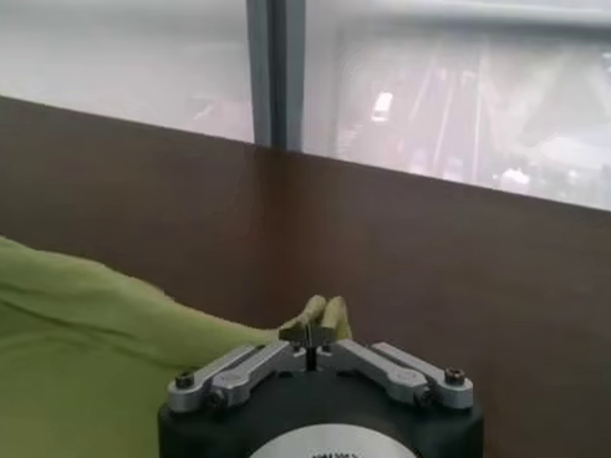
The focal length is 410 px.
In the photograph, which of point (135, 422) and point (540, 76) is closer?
point (135, 422)

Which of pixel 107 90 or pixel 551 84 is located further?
pixel 107 90

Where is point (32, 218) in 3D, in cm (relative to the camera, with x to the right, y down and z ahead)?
(-28.9, -1.1, 41.8)

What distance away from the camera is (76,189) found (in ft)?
1.50

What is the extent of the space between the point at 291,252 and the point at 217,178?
0.15 m

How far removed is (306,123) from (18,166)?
0.38m

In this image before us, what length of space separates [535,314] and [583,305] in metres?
0.04

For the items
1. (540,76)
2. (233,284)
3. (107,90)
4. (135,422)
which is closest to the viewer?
(135,422)

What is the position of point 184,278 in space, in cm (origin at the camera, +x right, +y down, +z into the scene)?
(-10.8, 4.4, 36.0)

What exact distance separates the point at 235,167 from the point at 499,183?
13.38 inches

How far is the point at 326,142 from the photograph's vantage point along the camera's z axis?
588 millimetres

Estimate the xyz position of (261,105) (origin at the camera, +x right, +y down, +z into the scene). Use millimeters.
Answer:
(-63, -175, 582)

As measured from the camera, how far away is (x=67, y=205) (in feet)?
1.43

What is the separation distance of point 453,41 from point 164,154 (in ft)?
1.22

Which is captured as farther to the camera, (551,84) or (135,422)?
(551,84)

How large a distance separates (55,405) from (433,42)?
1.673ft

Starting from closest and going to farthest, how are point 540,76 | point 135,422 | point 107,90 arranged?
point 135,422 → point 540,76 → point 107,90

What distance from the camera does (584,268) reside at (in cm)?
38.1

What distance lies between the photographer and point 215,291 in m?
0.35

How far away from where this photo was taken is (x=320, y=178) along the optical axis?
483 mm

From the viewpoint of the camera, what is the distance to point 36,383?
26.5cm

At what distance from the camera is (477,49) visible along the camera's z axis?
0.48 meters

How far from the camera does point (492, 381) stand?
29.2cm
